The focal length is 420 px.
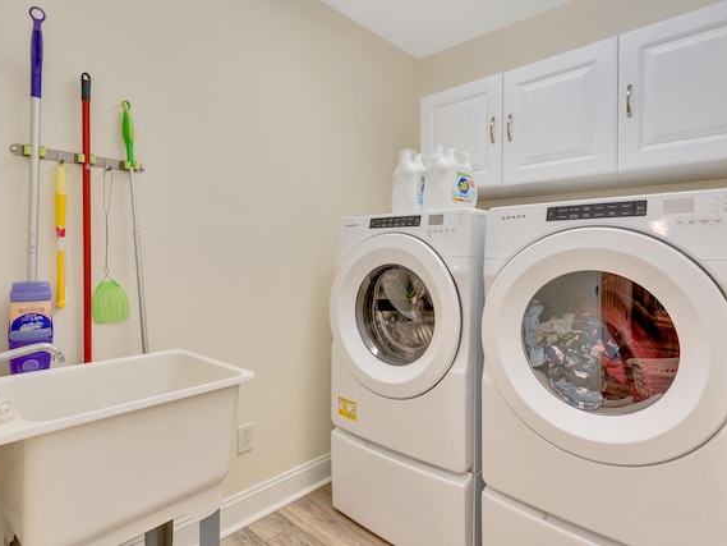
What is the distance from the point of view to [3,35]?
1157 mm

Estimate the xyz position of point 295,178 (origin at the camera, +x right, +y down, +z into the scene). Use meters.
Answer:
(-0.30, -0.42, 1.90)

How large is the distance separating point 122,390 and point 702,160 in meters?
1.98

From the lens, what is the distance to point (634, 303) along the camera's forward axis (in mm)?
1195

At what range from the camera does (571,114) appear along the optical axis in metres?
1.69

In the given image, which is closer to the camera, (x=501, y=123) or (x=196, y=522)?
(x=196, y=522)

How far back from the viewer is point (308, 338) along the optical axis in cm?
196

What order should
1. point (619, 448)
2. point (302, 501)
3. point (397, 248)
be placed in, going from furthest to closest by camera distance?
point (302, 501) > point (397, 248) > point (619, 448)

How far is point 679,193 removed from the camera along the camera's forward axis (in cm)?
105

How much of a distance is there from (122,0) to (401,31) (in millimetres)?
1379

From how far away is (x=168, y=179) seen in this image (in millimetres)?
1488

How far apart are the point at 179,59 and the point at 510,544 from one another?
193 centimetres

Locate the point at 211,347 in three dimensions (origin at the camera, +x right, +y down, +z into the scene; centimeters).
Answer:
(-57, 28, 161)

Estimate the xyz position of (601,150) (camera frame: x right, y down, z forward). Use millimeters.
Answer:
(916, -473, 1618)

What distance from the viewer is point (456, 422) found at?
54.5 inches

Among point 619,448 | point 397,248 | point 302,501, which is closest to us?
point 619,448

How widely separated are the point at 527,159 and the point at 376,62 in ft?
3.35

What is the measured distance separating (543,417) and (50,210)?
153 centimetres

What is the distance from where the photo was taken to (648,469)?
106cm

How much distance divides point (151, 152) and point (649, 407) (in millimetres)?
1687

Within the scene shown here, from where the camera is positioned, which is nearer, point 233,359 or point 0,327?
point 0,327

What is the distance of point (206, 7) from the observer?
1.57 m

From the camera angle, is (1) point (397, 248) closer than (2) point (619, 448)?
No
